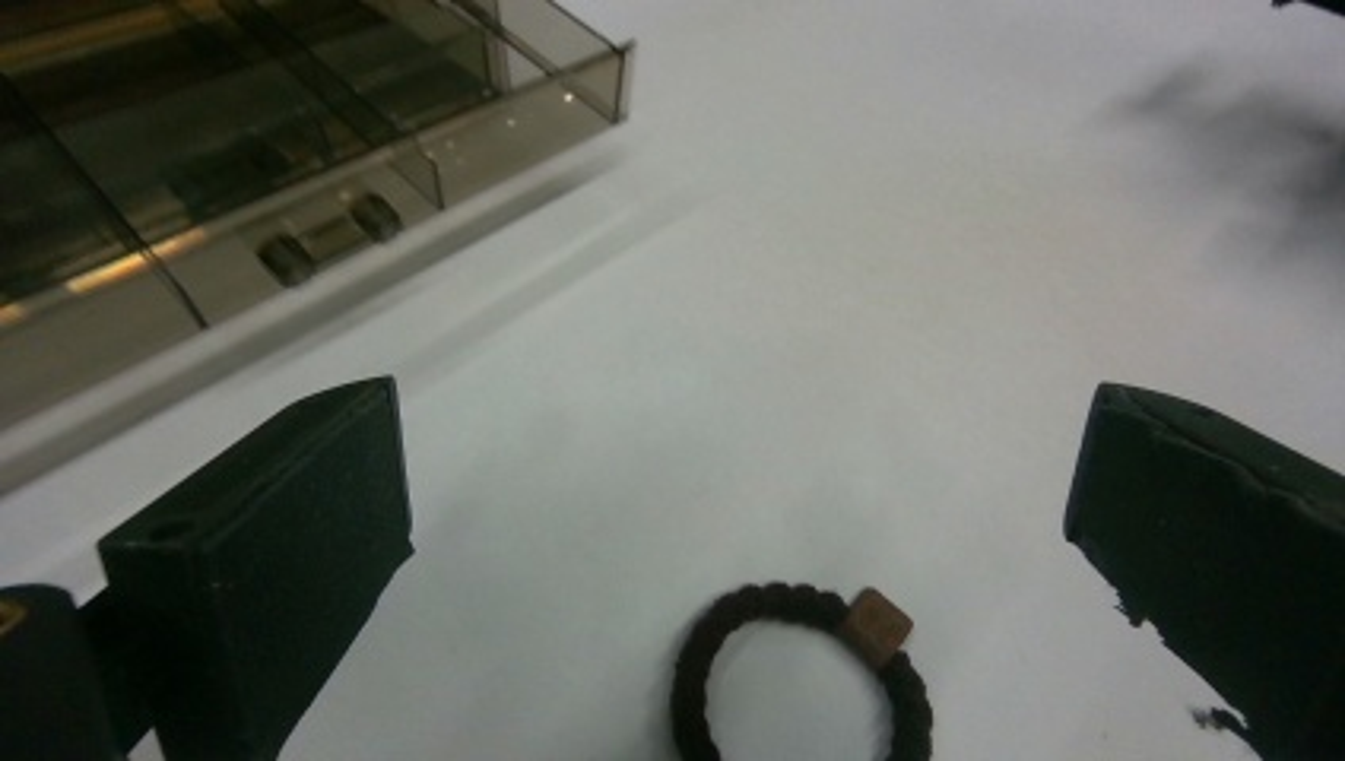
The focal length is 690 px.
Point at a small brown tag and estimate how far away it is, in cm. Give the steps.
Pixel: (877, 616)
Edges: (851, 606), (899, 647)
Span in the image = √((899 - 851)² + (647 - 606)²) = 63 px
Actual span ≈ 1.5 cm
Depth = focal length × actual span / span in the image = 690 × 1.5 / 63 = 16.4 cm
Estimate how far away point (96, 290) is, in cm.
14.6
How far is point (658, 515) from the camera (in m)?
0.189
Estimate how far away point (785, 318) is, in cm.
23.6
